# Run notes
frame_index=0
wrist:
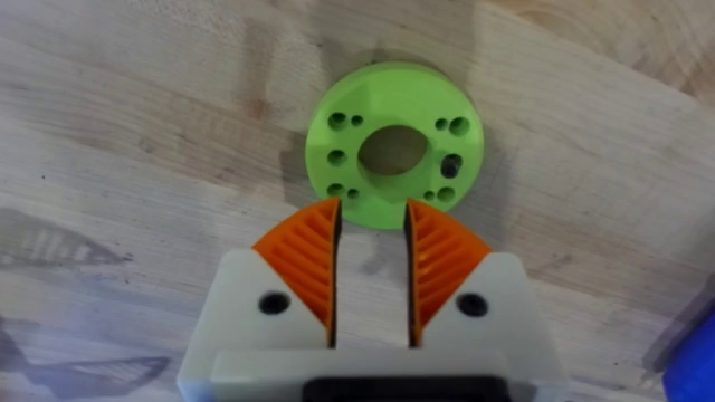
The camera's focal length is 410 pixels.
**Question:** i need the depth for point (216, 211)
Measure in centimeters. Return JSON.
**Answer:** {"result_cm": 24.5}

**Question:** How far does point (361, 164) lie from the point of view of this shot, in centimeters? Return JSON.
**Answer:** {"result_cm": 22.1}

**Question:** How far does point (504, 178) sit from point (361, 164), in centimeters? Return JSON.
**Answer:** {"result_cm": 8.8}

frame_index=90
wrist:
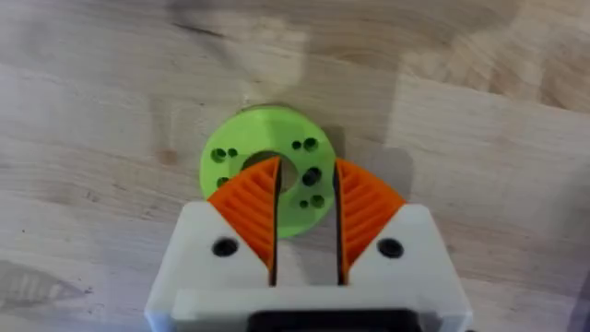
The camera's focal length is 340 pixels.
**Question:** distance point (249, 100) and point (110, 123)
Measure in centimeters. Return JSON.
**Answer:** {"result_cm": 9.7}

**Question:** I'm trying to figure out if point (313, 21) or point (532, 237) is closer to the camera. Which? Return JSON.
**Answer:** {"result": "point (313, 21)"}

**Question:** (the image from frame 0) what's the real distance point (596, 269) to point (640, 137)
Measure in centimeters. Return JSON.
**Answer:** {"result_cm": 9.9}

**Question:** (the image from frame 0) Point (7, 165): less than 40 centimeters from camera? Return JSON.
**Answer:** {"result": true}

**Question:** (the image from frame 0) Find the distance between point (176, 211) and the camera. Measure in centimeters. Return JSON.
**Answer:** {"result_cm": 24.3}

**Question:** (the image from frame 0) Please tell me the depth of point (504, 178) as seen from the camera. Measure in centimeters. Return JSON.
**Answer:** {"result_cm": 24.2}

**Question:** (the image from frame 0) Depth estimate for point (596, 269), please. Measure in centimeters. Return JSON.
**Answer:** {"result_cm": 28.4}

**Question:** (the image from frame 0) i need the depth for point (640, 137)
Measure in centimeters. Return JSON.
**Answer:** {"result_cm": 23.4}

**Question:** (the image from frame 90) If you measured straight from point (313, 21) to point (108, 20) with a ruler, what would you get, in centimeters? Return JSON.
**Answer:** {"result_cm": 13.0}

